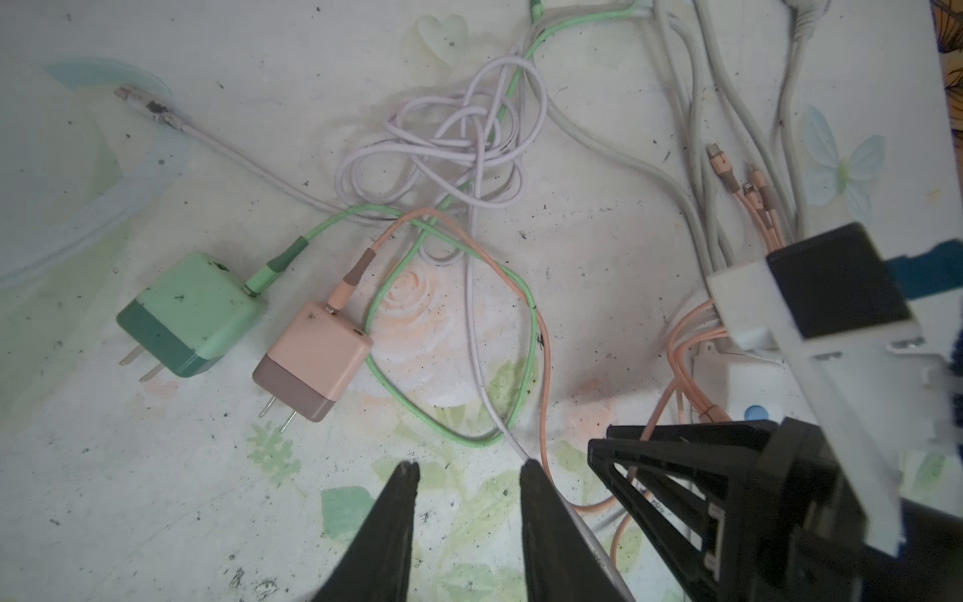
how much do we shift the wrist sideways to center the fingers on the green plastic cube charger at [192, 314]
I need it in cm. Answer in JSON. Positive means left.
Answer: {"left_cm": 13.1}
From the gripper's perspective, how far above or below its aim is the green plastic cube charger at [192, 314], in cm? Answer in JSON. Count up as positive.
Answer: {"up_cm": 0.5}
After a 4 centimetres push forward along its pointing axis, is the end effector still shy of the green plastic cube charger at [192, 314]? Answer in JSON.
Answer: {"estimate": true}
